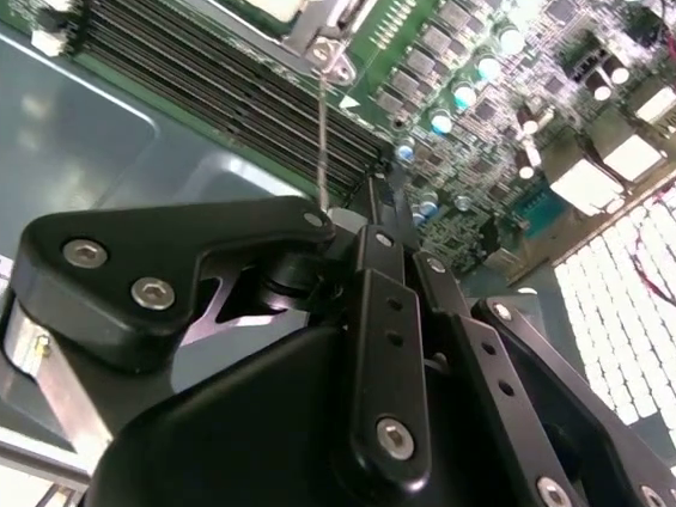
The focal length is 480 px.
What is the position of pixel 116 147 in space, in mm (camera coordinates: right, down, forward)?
(-103, -49, 219)

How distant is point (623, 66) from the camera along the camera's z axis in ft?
0.56

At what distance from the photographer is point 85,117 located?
21.2 cm

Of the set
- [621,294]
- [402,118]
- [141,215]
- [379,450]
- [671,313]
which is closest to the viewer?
[379,450]

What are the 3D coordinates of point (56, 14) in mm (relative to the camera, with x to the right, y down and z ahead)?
(-109, -92, 179)

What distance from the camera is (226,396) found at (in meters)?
0.07

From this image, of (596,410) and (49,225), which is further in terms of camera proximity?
(596,410)

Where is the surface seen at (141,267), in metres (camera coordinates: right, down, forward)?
(-0.032, 0.002, 0.078)

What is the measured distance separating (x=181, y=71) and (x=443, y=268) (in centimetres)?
14.7

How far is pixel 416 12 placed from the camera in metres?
0.18

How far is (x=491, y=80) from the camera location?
0.19 meters

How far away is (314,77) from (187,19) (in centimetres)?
5.6

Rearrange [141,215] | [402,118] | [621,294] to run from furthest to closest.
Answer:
1. [402,118]
2. [621,294]
3. [141,215]

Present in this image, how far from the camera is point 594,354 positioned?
0.17 m

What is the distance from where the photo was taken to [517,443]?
74 millimetres

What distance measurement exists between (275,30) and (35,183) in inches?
5.99

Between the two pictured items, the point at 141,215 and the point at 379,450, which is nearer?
the point at 379,450

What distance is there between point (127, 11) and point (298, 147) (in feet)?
0.29

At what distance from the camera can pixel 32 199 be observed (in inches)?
9.81

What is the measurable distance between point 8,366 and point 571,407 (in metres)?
0.11

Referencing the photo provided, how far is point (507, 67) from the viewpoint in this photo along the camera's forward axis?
18.6cm

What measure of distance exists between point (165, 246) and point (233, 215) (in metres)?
0.02

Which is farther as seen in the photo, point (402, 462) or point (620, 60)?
point (620, 60)
